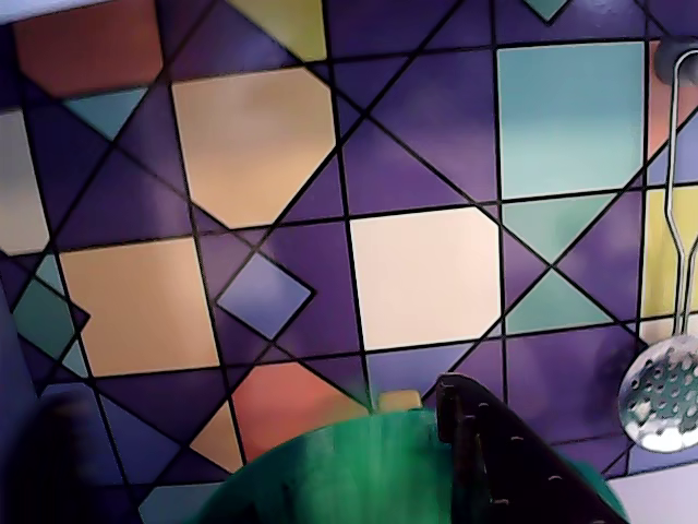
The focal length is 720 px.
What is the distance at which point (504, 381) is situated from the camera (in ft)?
0.939

